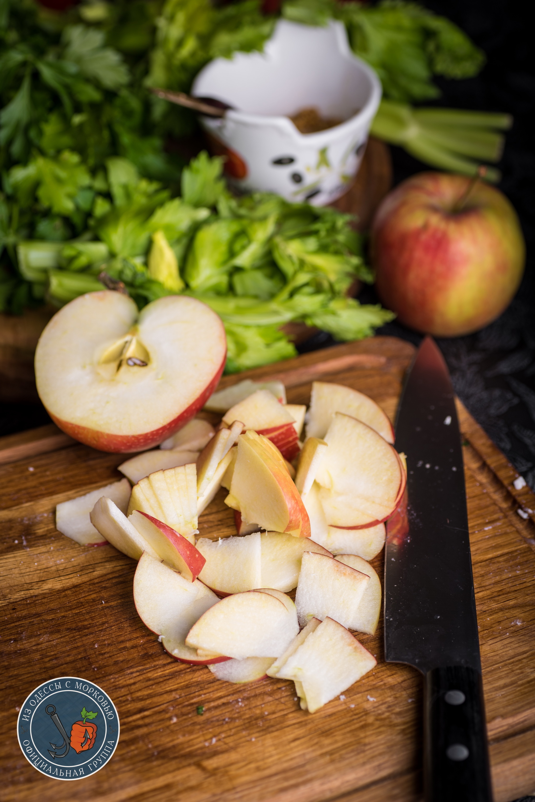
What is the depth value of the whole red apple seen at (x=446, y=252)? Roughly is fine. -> Seen from the camera, the whole red apple seen at (x=446, y=252) lies at a depth of 46 cm.
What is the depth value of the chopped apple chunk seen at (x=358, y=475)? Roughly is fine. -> Seen from the camera, the chopped apple chunk seen at (x=358, y=475) lies at a depth of 38 cm.
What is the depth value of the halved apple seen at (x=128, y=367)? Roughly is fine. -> Seen from the camera, the halved apple seen at (x=128, y=367) lies at a depth of 39 cm.
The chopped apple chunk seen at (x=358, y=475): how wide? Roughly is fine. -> A gripper closing on the chopped apple chunk seen at (x=358, y=475) needs an opening of about 4 cm.
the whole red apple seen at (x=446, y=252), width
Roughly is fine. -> A gripper closing on the whole red apple seen at (x=446, y=252) needs an opening of about 8 cm.
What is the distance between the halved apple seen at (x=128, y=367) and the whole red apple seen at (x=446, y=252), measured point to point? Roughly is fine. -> Going straight from the halved apple seen at (x=128, y=367) to the whole red apple seen at (x=446, y=252) covers 17 cm.
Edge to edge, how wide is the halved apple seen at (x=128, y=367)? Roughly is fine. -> The halved apple seen at (x=128, y=367) is approximately 8 cm in width.
